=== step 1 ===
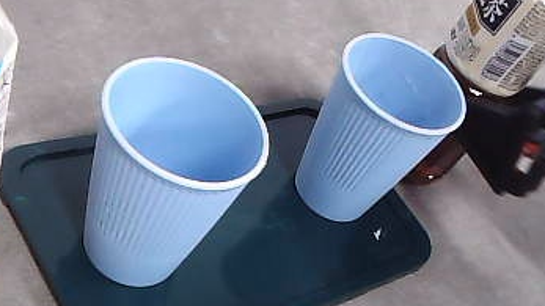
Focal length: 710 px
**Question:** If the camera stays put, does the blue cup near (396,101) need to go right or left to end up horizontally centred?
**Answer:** left

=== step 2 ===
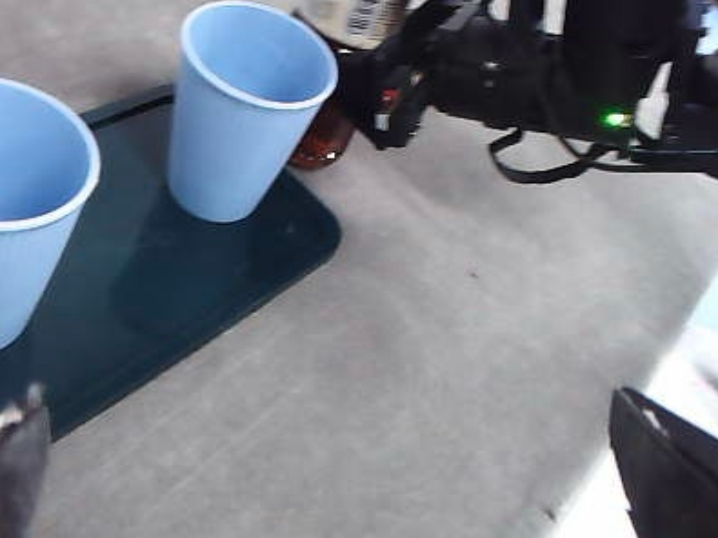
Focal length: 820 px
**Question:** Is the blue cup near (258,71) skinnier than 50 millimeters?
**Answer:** No.

